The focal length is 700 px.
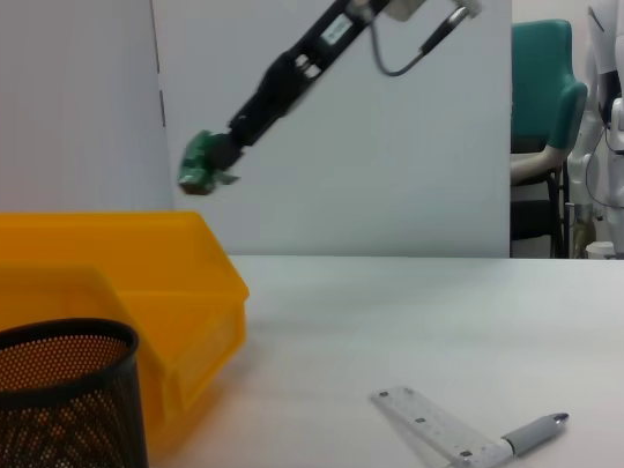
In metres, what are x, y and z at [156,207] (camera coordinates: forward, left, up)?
(0.833, 0.185, 0.032)

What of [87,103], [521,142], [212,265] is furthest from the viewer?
[521,142]

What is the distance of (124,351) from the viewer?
13.07 inches

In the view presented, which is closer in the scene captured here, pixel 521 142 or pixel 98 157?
pixel 98 157

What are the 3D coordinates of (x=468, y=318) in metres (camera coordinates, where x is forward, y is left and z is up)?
(0.604, -0.132, -0.072)

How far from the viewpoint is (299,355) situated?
1.799 ft

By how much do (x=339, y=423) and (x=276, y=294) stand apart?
0.270 meters

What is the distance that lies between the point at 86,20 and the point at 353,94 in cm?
29.0

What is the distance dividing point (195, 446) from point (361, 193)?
1.456 ft

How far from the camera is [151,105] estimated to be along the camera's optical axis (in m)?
0.816

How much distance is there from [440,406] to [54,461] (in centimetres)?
25.6

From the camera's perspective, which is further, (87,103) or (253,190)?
(253,190)

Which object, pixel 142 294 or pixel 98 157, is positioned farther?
pixel 98 157

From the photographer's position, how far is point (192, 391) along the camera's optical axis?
0.419 metres

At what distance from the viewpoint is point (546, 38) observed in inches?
68.67

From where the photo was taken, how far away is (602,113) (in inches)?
77.09

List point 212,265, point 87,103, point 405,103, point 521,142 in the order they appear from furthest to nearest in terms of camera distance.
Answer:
point 521,142 > point 405,103 > point 87,103 > point 212,265

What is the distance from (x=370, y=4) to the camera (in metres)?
0.411

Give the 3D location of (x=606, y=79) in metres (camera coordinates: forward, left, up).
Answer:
(1.893, -0.773, 0.409)

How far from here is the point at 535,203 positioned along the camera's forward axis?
2.403m

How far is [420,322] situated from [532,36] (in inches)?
54.41

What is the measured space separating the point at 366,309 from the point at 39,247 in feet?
0.936

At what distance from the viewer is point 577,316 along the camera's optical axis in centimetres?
59.5
